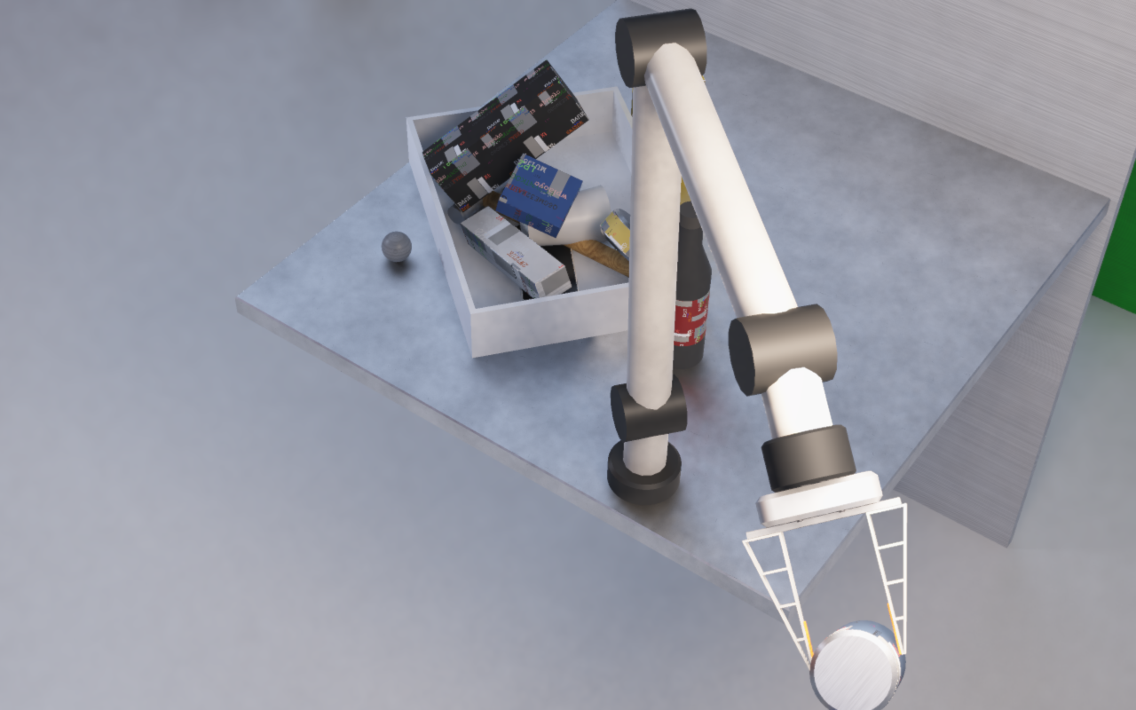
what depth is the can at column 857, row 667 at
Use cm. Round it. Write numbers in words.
One hundred twenty-seven centimetres.
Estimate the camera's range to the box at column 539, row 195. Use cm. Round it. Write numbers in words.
Two hundred fifteen centimetres.
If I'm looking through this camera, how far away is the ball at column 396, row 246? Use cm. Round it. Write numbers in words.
Two hundred seventeen centimetres.
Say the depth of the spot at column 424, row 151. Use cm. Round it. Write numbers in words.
Two hundred twenty-four centimetres.
